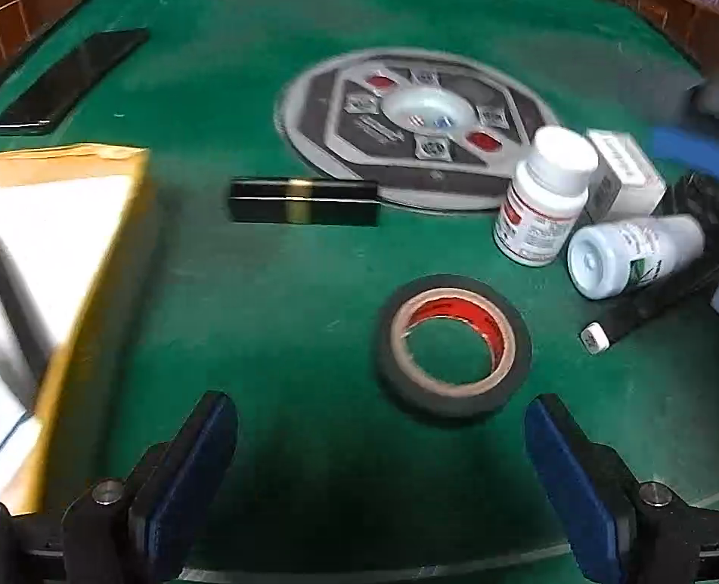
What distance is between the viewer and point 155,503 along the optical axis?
71mm

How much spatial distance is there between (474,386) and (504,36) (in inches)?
14.54

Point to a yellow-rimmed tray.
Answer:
[115,221]

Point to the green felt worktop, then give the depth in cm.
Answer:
(267, 325), 18.5 cm

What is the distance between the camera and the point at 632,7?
0.530 meters

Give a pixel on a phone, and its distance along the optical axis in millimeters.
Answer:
(70, 80), 293 millimeters

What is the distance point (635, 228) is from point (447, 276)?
0.096 meters

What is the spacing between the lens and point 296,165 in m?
0.245

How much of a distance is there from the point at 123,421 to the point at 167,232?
9.7 cm

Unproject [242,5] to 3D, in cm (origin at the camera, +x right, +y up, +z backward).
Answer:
(-12.3, 28.9, -39.6)

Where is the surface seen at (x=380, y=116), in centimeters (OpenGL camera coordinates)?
(1.3, 11.0, -27.7)

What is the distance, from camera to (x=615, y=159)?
21.2 centimetres

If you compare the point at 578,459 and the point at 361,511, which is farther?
the point at 361,511

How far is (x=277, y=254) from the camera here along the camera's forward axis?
20.7cm

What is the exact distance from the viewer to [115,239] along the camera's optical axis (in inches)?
6.35

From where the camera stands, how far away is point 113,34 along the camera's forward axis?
345 mm

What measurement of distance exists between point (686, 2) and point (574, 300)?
1.420 metres

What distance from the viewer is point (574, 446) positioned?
85mm

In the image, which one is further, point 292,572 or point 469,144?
point 469,144

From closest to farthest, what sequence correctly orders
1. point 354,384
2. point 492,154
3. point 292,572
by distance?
point 292,572, point 354,384, point 492,154
